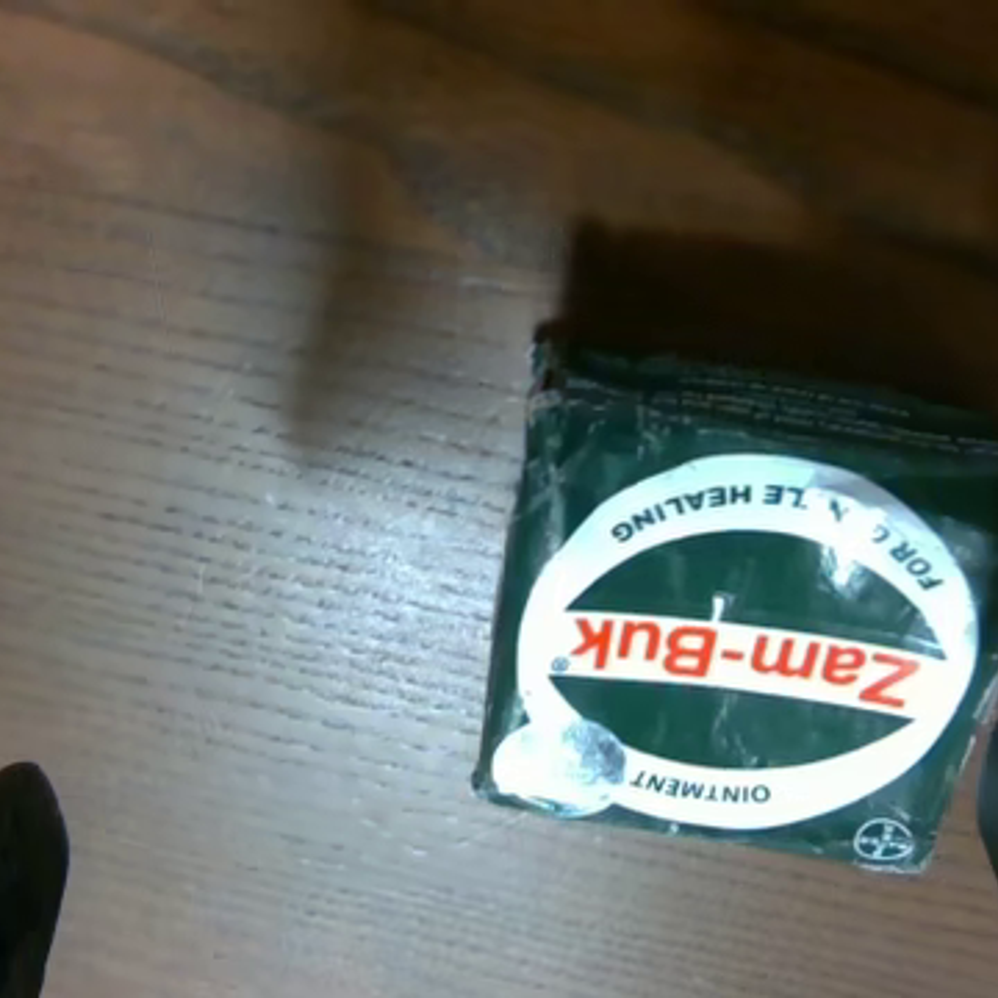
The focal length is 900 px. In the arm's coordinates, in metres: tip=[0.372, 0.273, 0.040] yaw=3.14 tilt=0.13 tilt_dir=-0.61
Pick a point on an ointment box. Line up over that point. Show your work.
Ointment box: at (769, 625)
Going straight down, the gripper lands at: (514, 705)
Offset right in the image ≈ 0.031 m
Offset up in the image ≈ 0.013 m
Image right, in the arm's axes = (cos(yaw), sin(yaw)) = (cos(3.14), sin(3.14)) = (-1.000, 0.002)
Image up, in the arm's axes = (-sin(yaw), cos(yaw)) = (-0.002, -1.000)
Move = offset right · image right + offset up · image up = 0.031 · (-1.000, 0.002) + 0.013 · (-0.002, -1.000) = (-0.031, -0.013) m
Target = tip + move = (0.372, 0.273) + (-0.031, -0.013) = (0.341, 0.260) m
Length of the move = √((-0.031)² + (-0.013)²) = 0.034 m
Already lined up (within 0.02 m)? 0.034 ≥ 0.02, so no
